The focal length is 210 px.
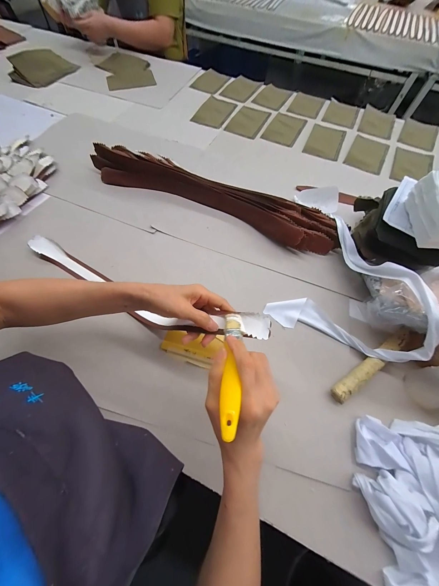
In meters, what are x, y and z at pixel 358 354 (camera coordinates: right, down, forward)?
(0.263, 0.117, 0.406)

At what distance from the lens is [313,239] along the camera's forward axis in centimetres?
48.8

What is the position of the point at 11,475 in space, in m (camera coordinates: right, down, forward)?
(-0.167, 0.147, 0.173)

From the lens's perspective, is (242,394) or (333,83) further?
(333,83)

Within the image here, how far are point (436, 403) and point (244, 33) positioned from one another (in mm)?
2100

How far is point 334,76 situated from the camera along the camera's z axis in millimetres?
1431

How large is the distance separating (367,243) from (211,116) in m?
0.686

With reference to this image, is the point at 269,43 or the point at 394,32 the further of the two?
the point at 269,43

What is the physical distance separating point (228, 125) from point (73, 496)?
0.949 meters

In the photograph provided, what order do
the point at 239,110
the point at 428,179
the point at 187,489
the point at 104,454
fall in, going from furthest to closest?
the point at 239,110
the point at 187,489
the point at 428,179
the point at 104,454

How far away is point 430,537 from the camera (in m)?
0.269

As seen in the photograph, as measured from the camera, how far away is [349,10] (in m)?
1.365

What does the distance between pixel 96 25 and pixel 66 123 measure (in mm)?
453

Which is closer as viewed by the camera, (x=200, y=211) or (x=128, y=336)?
(x=128, y=336)

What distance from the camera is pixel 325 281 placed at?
48.1 centimetres

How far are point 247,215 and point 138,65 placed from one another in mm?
881

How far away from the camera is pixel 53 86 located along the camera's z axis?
0.792m

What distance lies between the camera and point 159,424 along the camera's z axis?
0.339 metres

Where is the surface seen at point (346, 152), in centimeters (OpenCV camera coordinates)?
(41.1, -45.3, 69.4)

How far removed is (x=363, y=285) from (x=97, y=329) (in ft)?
1.836

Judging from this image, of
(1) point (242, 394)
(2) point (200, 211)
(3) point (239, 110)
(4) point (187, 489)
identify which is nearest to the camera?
(1) point (242, 394)

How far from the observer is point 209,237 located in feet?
1.746

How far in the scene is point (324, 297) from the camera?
463 mm
